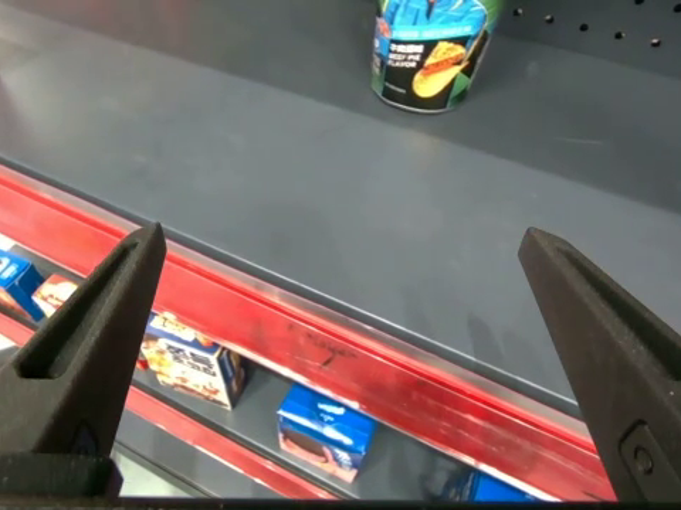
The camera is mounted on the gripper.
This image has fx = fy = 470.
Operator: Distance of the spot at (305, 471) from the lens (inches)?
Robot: 20.3 in.
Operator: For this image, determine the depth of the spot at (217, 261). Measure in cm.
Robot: 25.2 cm.
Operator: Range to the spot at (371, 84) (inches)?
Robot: 13.8 in.
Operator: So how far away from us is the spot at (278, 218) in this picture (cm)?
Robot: 26.7 cm.
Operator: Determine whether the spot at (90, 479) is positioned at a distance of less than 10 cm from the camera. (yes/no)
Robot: Yes.
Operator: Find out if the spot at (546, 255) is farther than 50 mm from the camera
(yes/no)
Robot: Yes.
